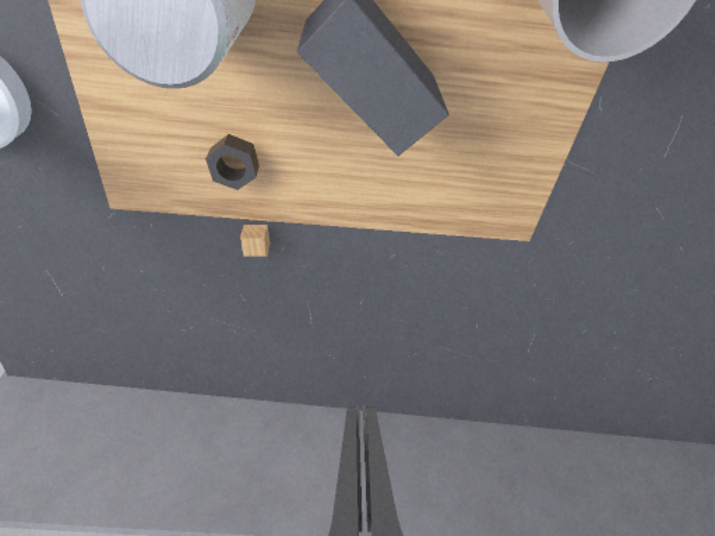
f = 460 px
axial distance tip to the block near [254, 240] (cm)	29.2
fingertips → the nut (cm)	34.1
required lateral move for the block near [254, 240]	left
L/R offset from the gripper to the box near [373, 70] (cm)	right 1.4
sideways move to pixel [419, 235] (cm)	right 7.0
